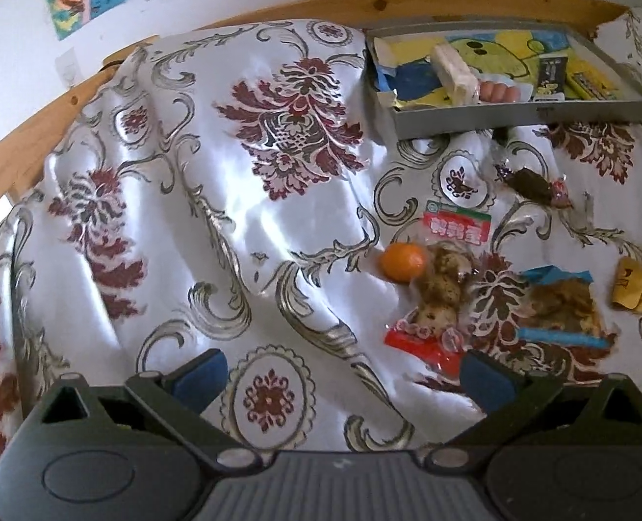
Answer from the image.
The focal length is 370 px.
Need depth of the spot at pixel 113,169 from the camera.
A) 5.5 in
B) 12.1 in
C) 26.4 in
B
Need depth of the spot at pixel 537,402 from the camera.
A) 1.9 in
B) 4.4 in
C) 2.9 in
C
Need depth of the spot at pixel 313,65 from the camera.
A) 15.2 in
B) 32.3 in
A
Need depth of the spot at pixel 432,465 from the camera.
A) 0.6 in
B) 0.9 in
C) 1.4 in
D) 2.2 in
D
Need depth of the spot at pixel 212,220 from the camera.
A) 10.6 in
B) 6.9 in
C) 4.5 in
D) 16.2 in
A
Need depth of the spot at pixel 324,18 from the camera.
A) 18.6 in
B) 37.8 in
A
